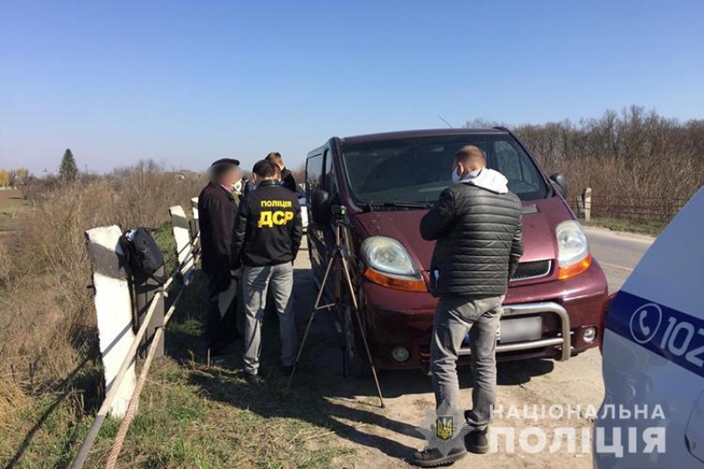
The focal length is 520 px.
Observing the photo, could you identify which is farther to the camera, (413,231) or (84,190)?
(84,190)

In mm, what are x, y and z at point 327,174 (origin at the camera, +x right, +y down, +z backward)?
(-268, -663, -5738)

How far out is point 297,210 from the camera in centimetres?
466

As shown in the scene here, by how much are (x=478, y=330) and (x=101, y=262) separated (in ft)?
8.41

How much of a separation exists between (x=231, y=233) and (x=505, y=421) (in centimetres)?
316

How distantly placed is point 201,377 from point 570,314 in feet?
10.2

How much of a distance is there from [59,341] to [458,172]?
12.7 ft

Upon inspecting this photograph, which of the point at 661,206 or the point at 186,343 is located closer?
the point at 186,343

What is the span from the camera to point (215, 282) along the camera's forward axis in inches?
210

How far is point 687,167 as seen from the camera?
21.1m

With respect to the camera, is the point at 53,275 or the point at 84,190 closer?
the point at 53,275

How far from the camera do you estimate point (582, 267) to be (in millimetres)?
4020

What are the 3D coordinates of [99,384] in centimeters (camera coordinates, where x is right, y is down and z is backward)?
(-194, 116, -399)

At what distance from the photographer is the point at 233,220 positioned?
5.36 m

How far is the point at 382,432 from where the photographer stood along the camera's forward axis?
364 centimetres

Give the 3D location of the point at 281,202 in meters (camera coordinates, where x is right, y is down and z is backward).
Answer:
(-0.62, -0.28, -4.55)

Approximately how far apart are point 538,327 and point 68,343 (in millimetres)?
4076

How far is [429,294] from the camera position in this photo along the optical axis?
376 centimetres

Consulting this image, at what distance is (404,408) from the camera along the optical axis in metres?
3.99

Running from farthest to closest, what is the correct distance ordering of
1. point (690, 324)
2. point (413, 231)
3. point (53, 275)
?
point (53, 275)
point (413, 231)
point (690, 324)

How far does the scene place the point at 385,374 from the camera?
4605 mm

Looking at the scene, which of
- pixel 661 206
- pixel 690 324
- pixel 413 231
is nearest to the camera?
pixel 690 324

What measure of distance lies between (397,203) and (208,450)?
243 cm
